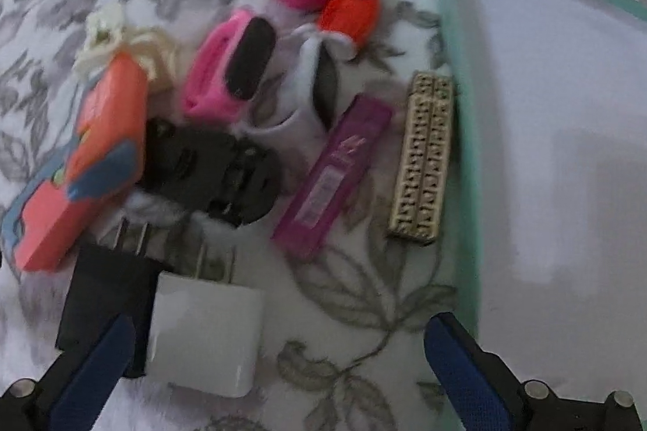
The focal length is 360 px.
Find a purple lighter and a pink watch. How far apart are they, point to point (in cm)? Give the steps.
Purple lighter: pixel (310, 215), depth ≈ 14.4 cm
Pink watch: pixel (229, 66), depth ≈ 13.2 cm
Gap in the image plane ≈ 6.7 cm
Depth gap = 14.4 - 13.2 = 1.2 cm
Total distance = √(gap in the image plane² + depth gap²) = √(6.7² + 1.2²) = 6.8 cm
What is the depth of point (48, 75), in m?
0.199
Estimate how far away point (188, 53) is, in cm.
18.5
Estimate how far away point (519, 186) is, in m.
0.142
